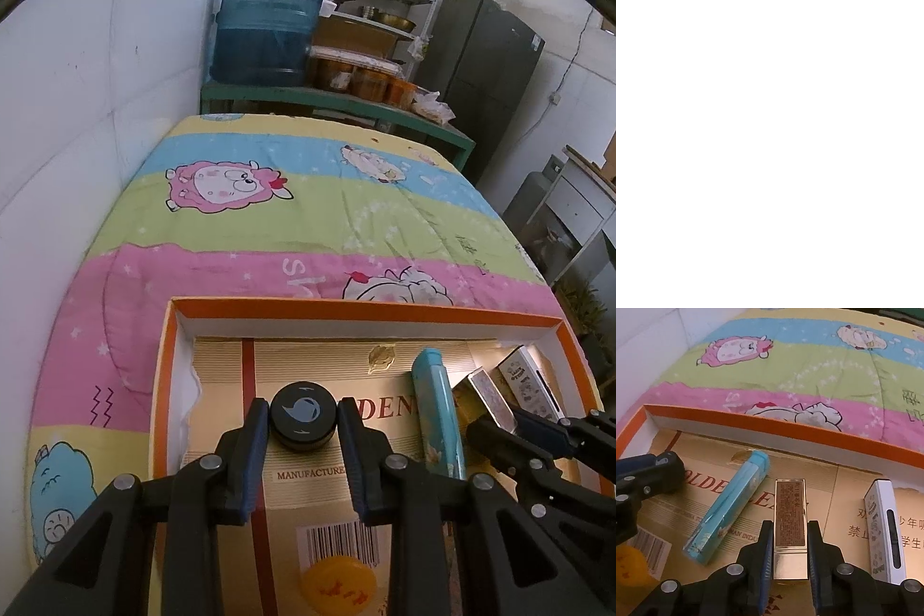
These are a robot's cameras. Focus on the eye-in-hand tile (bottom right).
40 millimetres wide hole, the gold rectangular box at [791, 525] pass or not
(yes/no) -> Yes
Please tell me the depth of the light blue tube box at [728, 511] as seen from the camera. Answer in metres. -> 0.121 metres
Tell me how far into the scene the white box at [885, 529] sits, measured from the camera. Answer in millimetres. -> 109 millimetres
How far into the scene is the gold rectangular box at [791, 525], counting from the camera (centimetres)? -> 11.4 centimetres
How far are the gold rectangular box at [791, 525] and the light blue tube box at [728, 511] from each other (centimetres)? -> 3.7 centimetres
